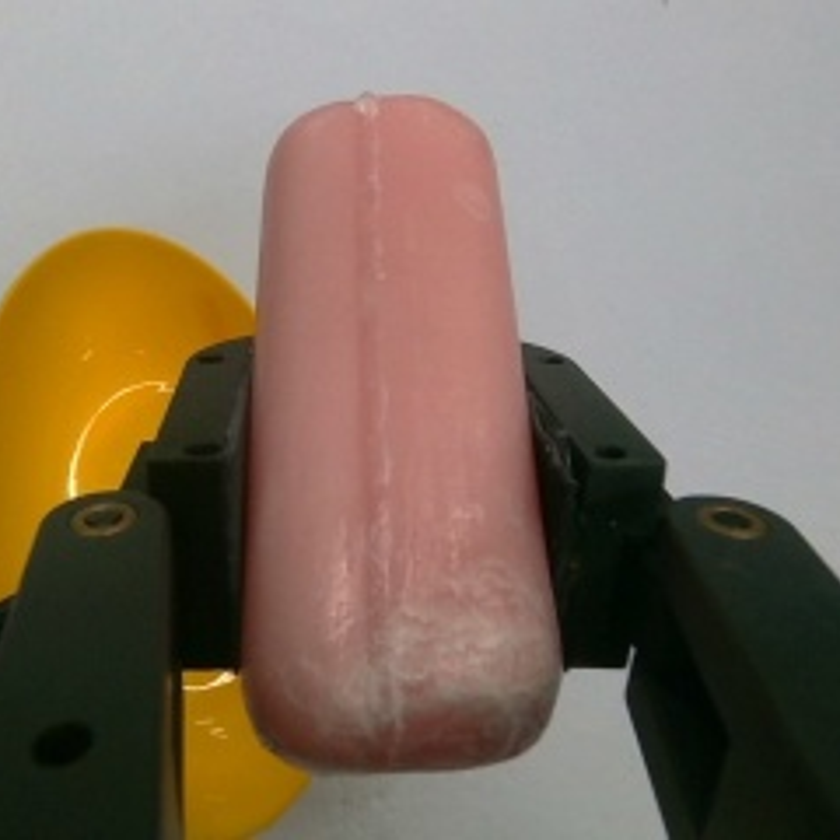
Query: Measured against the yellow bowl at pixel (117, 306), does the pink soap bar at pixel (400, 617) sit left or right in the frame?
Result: Right
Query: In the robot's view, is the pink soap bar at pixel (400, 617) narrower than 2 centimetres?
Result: No
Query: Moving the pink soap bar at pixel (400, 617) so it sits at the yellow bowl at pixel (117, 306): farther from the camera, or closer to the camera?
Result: Farther
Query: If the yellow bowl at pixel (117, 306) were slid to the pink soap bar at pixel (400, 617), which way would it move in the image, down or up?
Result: Down
